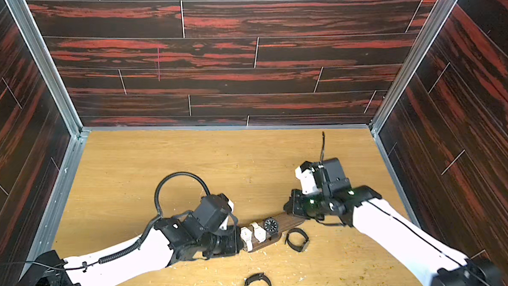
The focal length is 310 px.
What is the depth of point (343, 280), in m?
0.864
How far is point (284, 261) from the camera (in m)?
0.895
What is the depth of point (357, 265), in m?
0.887
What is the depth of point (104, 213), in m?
0.995
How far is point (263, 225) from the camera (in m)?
0.870
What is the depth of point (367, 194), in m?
0.613
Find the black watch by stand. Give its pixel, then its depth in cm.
(287, 240), 92.3 cm
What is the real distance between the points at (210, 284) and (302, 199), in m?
0.347
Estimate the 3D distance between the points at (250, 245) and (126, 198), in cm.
44.1
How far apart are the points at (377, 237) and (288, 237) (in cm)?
38.6
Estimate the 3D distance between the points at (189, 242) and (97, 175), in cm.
63.2
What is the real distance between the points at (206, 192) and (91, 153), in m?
0.578
